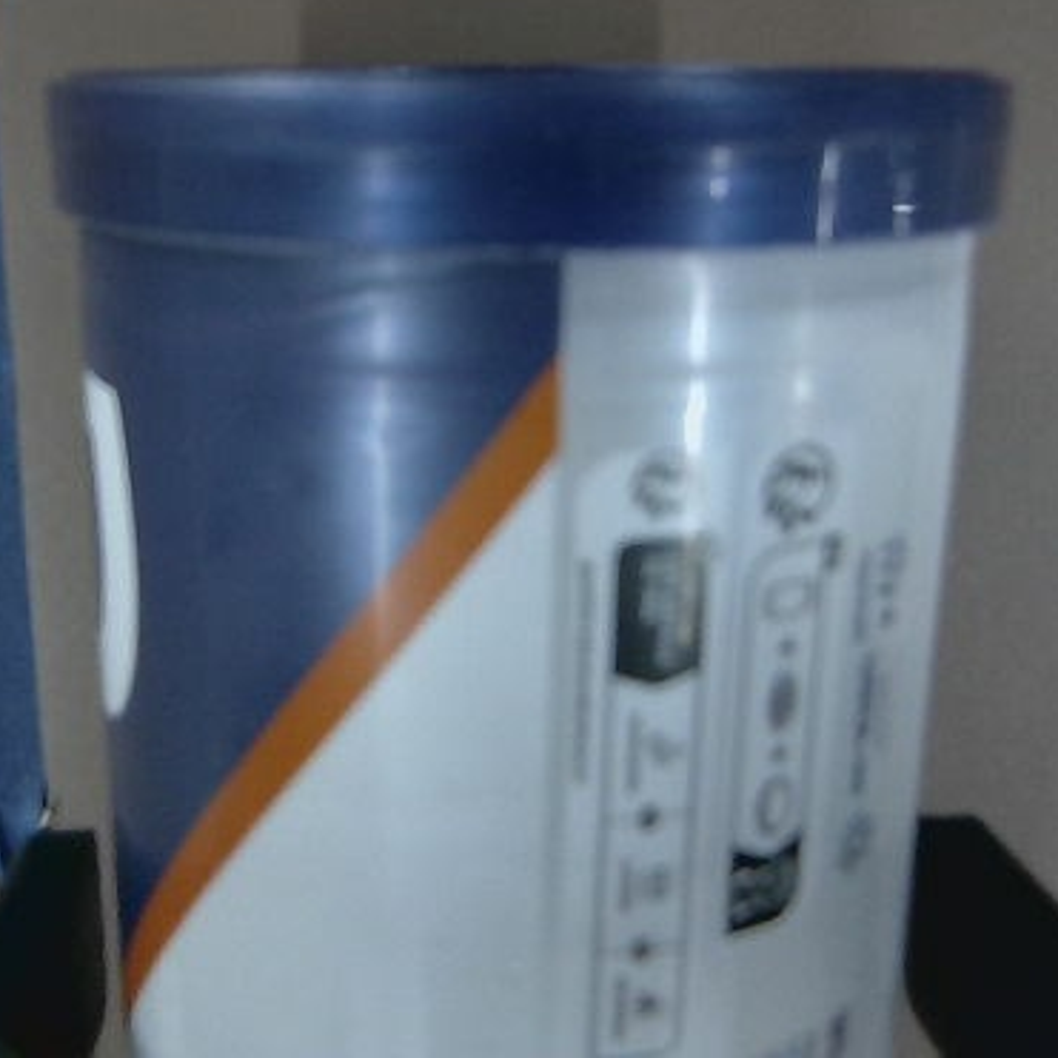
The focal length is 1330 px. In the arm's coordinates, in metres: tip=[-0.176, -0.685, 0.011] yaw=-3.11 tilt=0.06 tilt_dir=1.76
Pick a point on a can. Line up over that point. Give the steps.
Can: at (620, 543)
Going straight down, the gripper lands at: (488, 814)
Gap right in the image ≈ 0.005 m
Gap up in the image ≈ 0.058 m
Image right, in the arm's axes = (cos(yaw), sin(yaw)) = (cos(-3.11), sin(-3.11)) = (-1.000, -0.032)
Image up, in the arm's axes = (-sin(yaw), cos(yaw)) = (0.032, -1.000)
Move = gap right · image right + gap up · image up = 0.005 · (-1.000, -0.032) + 0.058 · (0.032, -1.000) = (-0.003, -0.058) m
Target = tip + move = (-0.176, -0.685) + (-0.003, -0.058) = (-0.179, -0.743) m
Length of the move = √((-0.003)² + (-0.058)²) = 0.058 m
Lined up before the move (within 0.02 m)? 0.058 ≥ 0.02, so no
